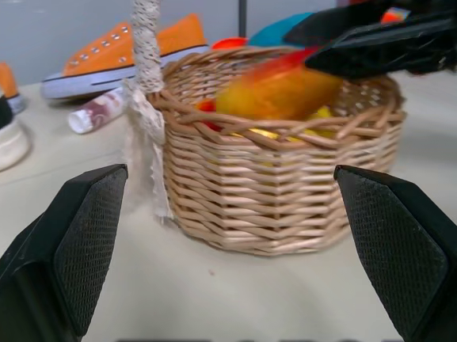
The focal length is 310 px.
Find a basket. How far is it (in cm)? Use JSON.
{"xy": [255, 191], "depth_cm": 18.9}
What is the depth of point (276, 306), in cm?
17.7
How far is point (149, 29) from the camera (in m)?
0.20
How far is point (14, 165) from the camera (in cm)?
34.4
